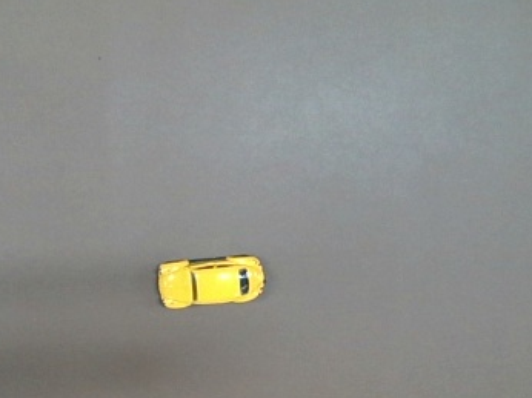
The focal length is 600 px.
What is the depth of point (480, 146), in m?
0.579
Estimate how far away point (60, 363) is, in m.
0.641
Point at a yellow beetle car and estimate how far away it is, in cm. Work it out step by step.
Location: (222, 280)
Opposite edges: (158, 286), (265, 277)
Size in the image = √((265 − 158)² + (286 − 277)²) = 107 px
Actual size ≈ 10.7 cm
Depth = focal length × actual size ÷ size in the image = 600 × 10.7 ÷ 107 = 60.0 cm
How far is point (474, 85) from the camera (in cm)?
57.0
